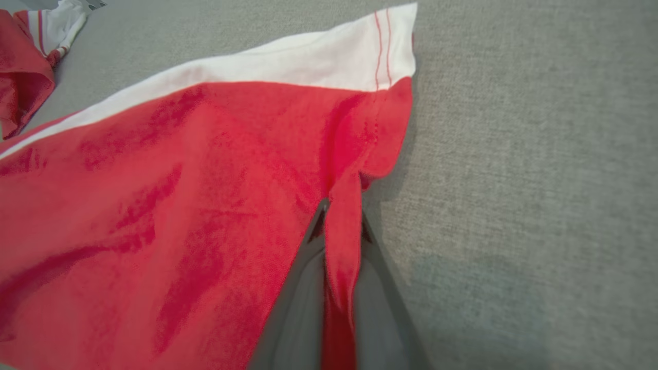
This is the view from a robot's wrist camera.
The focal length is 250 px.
closer one? the point at column 196, row 82 / the point at column 316, row 158
Tell me briefly.
The nearer one is the point at column 316, row 158.
In this image, which is closer: the point at column 432, row 310 or the point at column 151, row 260? Tell me briefly.
Looks like the point at column 432, row 310.
Say how far the point at column 553, row 208 is from the point at column 316, row 158. Roughly is fine. Tell me briefly.
Best guess: 81 millimeters.
Between the point at column 247, row 331 and the point at column 196, row 82, how far is it? Roughly is fine. Tell me briefly.
Close to 129 millimeters.
